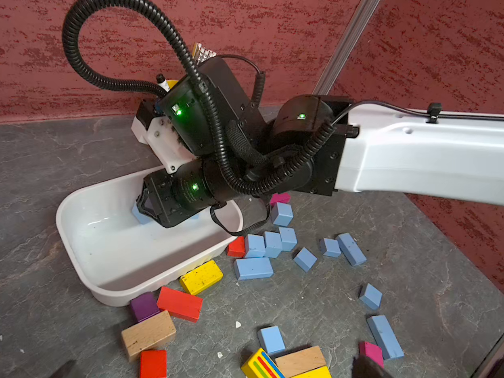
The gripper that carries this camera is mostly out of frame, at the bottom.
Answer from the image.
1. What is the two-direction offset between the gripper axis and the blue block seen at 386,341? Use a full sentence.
To line the gripper up with the blue block seen at 386,341 in its own frame, it should move 265 mm to the right and 268 mm down.
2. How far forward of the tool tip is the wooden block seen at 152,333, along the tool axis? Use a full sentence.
The fingertips would come level with the wooden block seen at 152,333 after a forward move of 172 mm.
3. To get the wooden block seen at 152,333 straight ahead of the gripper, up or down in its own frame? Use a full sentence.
For pointing at the wooden block seen at 152,333, the required vertical shift in the end effector's frame is down.
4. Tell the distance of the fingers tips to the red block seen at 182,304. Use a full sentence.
Right now, the red block seen at 182,304 is 290 mm from the gripper tips.
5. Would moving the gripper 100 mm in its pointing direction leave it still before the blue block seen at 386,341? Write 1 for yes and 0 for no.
1
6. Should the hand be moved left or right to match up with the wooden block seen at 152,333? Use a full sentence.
From the hand's current position, the wooden block seen at 152,333 is to the left.
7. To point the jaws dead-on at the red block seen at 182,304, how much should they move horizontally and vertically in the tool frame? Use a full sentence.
The alignment correction needed for the red block seen at 182,304 in the gripper frame is 49 mm to the left and 181 mm down.
